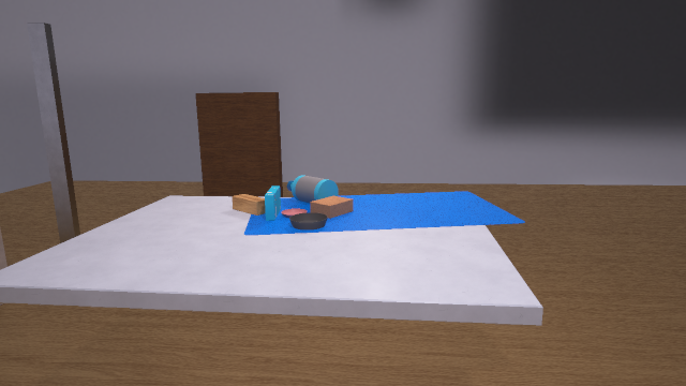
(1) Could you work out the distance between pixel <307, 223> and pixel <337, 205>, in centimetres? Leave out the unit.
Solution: 12.9
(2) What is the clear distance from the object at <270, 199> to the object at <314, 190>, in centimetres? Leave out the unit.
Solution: 6.2
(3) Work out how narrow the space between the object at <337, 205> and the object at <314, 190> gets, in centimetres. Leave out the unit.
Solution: 1.4
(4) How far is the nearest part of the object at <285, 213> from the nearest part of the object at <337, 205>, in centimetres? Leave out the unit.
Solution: 0.9
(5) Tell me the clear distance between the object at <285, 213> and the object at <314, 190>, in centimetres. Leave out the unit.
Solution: 5.2
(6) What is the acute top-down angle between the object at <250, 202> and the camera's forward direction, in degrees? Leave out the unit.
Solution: 48
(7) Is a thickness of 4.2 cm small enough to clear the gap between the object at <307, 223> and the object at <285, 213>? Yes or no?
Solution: no
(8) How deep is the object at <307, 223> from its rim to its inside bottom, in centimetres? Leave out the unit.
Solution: 1.6
